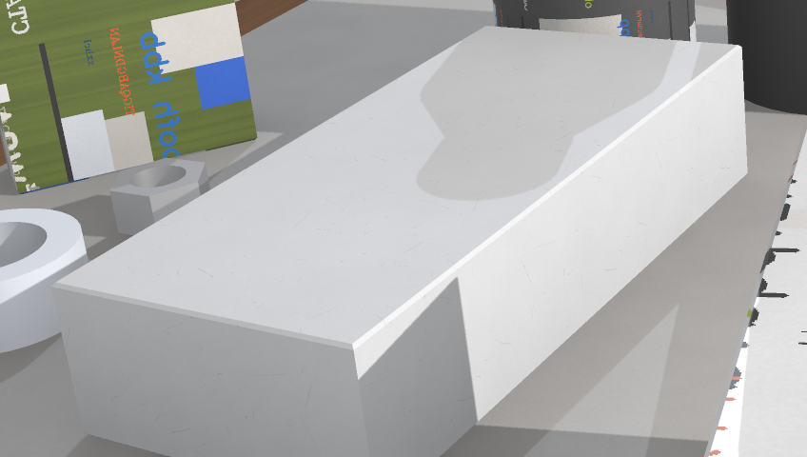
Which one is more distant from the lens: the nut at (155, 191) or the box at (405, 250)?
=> the nut
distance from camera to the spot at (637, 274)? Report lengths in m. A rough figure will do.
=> approx. 0.42 metres
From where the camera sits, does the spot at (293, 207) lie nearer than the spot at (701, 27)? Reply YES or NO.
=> YES
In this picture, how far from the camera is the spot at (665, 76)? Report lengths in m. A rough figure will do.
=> approx. 0.44 metres
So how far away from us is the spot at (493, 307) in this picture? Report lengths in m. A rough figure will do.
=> approx. 0.37 metres
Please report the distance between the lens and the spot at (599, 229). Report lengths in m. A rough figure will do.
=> approx. 0.40 metres
